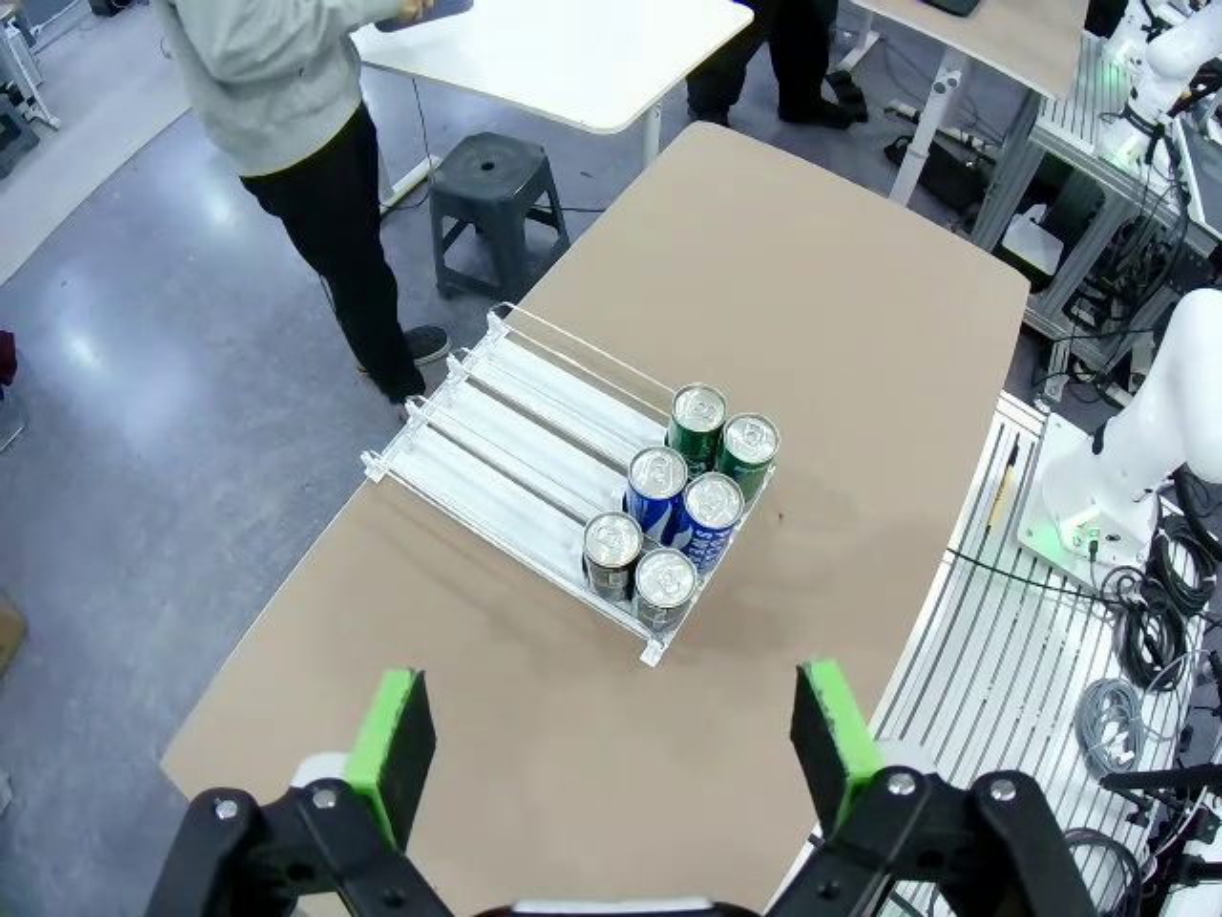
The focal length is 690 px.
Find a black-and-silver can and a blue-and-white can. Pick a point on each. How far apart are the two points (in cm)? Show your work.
Black-and-silver can: at (613, 545), depth ≈ 58.1 cm
Blue-and-white can: at (655, 469), depth ≈ 59.5 cm
Offset across the image ≈ 7.4 cm
Depth offset = 59.5 − 58.1 = 1.4 cm
Straight-line distance = √(offset across the image² + depth offset²) = √(7.4² + 1.4²) = 7.5 cm
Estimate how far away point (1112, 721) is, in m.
0.729
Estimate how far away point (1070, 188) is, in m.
1.721
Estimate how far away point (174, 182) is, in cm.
230.5
